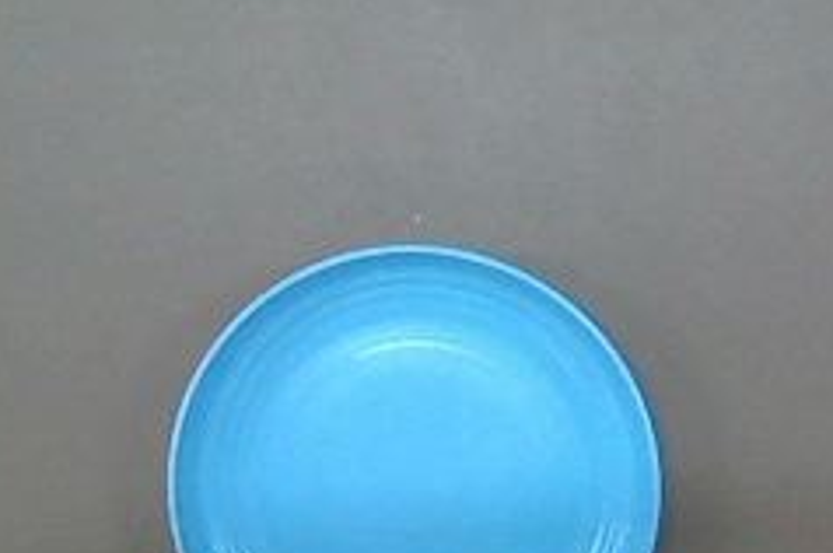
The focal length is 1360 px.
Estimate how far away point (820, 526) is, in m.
0.570
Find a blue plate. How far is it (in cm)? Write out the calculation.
Location: (414, 456)
Opposite edges: (169, 490), (659, 490)
Size in pixels = 659 - 169 = 490 px
Real size ≈ 19.7 cm
Depth = focal length * real size / size in pixels = 1360 * 19.7 / 490 = 54.7 cm
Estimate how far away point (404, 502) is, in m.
0.565
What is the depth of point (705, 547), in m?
0.571
